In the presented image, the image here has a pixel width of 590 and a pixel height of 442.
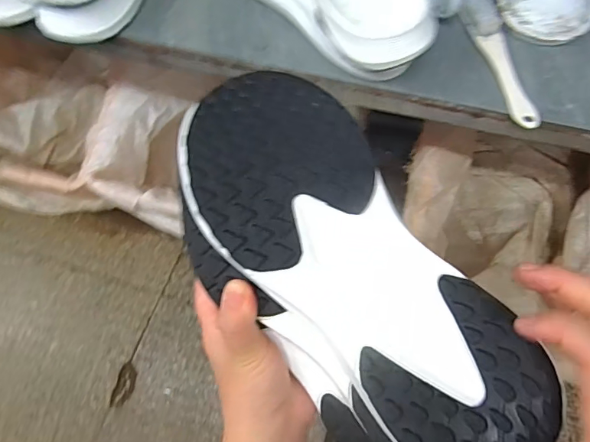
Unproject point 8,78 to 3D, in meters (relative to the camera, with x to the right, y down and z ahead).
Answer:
(-0.705, -0.361, 1.268)

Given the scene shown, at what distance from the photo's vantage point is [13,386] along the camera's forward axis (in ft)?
4.724

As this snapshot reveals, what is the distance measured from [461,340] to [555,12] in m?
0.381

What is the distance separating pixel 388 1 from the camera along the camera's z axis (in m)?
0.390

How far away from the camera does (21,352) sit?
147.0cm

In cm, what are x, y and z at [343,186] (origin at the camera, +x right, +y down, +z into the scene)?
(3.0, -2.1, 27.0)

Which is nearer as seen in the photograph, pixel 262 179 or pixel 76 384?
pixel 262 179

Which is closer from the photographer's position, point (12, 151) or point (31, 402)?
point (12, 151)

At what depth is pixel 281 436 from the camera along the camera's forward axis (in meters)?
0.306

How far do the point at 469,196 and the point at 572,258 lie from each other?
286 millimetres

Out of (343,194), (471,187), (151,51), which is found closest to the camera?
(343,194)

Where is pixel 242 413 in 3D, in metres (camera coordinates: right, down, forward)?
(-0.029, 0.118, 0.300)

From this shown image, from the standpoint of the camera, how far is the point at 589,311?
0.685 ft

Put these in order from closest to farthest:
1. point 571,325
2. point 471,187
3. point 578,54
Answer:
point 571,325 < point 578,54 < point 471,187

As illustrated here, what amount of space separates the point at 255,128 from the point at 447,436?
0.667ft

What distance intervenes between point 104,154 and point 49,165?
1.002 ft

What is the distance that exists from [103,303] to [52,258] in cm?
23.2

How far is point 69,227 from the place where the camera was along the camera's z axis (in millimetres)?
1575

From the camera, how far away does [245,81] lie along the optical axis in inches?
12.72

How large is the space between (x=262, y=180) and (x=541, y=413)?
0.637 ft

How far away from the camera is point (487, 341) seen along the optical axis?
233 millimetres

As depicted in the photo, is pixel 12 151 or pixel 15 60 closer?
pixel 12 151

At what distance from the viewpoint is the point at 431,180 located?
794 millimetres
